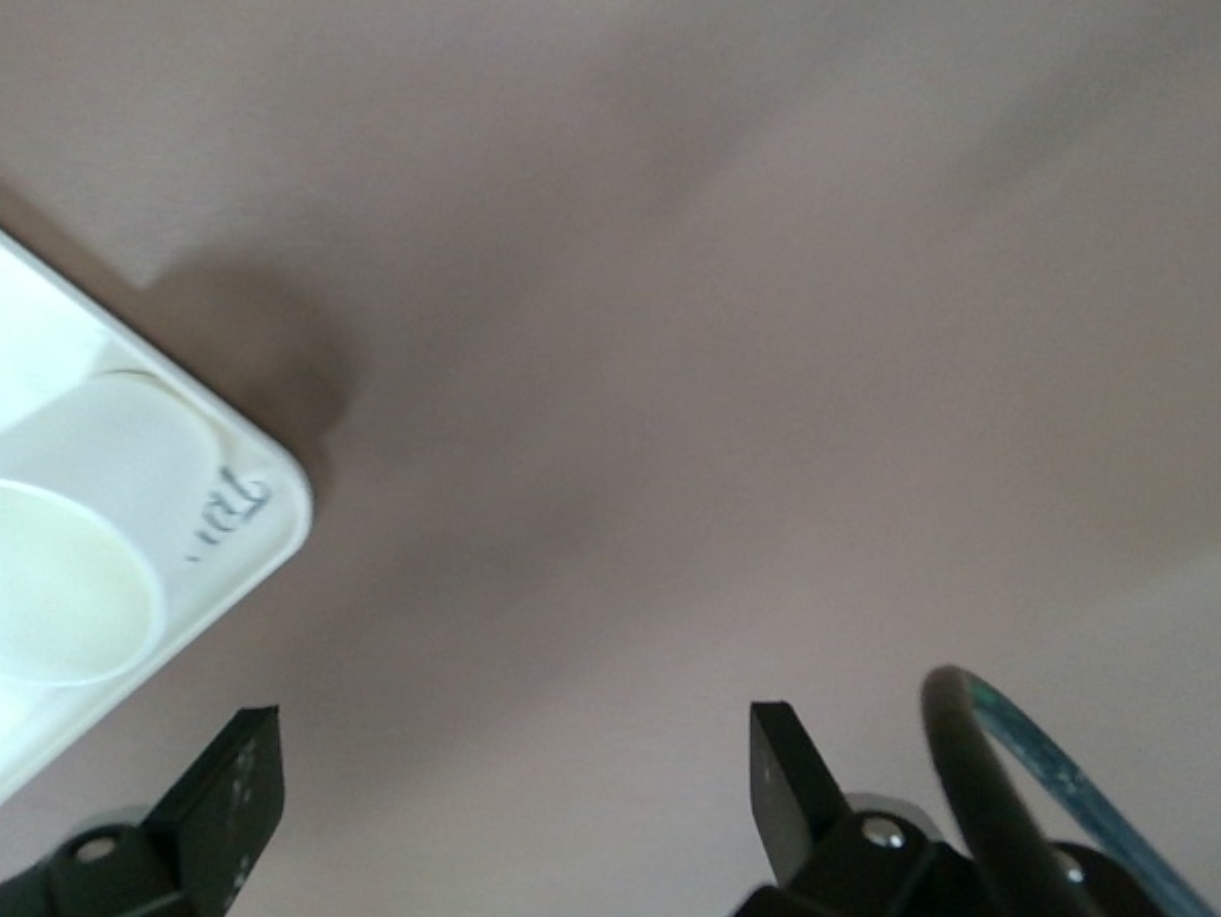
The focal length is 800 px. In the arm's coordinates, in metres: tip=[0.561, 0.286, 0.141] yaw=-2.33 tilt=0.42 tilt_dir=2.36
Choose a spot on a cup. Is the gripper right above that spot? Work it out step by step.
Cup: pixel (13, 587)
Where the gripper would land: (537, 387)
Gap right in the picture: about -0.158 m
Gap up in the picture: about -0.028 m
Picture right, in the arm's axes = (cos(yaw), sin(yaw)) = (cos(-2.33), sin(-2.33)) = (-0.688, -0.725)
Picture up, in the arm's axes = (-sin(yaw), cos(yaw)) = (0.725, -0.688)
Move = gap right * picture right + gap up * picture up = -0.158 * (-0.688, -0.725) + (-0.028) * (0.725, -0.688) = (0.088, 0.134) m
New position = tip + move = (0.561, 0.286) + (0.088, 0.134) = (0.649, 0.420) m
Distance to move = sqrt(0.088^2 + 0.134^2) = 0.160 m
Lined up (within 0.02 m)? 0.160 >= 0.02, so no
